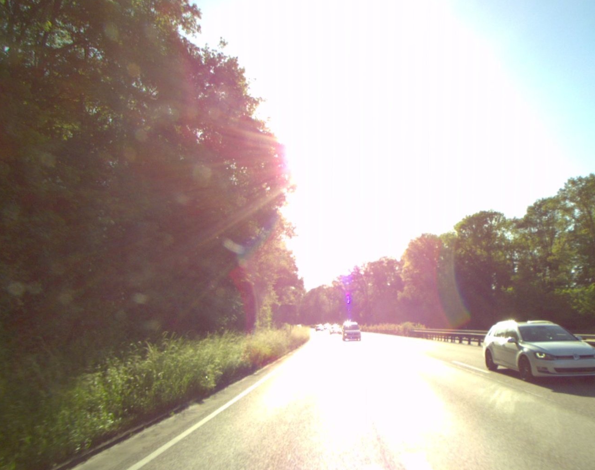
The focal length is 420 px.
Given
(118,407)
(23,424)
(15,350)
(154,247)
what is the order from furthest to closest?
(154,247), (15,350), (118,407), (23,424)

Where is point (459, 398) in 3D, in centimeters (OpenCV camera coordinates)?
(350, 346, 820)

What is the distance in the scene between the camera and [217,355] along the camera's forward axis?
11.3m

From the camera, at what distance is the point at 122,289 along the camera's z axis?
13864mm

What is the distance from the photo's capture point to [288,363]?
59.1 ft

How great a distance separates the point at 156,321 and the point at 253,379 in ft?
14.5

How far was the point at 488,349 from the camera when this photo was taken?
1186cm

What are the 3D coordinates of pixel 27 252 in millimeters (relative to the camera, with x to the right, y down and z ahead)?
(-5897, 521, 10363)

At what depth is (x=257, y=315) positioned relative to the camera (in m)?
32.2

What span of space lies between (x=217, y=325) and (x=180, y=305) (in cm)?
318

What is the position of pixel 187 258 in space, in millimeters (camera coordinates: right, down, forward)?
(-4888, 1238, 20235)

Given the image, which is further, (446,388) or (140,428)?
(446,388)

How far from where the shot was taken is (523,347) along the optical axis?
11.0 meters

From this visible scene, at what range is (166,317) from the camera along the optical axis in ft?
53.7

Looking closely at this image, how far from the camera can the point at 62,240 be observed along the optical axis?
10727mm

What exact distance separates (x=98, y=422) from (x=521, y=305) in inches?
2751

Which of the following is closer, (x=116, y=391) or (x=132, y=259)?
(x=116, y=391)

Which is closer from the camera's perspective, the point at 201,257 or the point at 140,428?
the point at 140,428

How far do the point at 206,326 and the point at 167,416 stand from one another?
12.6 meters

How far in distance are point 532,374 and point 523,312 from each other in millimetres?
70213

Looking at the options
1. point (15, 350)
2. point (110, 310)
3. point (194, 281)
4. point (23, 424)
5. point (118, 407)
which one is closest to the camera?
point (23, 424)

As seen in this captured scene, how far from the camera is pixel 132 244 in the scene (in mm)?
15065

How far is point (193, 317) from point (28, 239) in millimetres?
9760
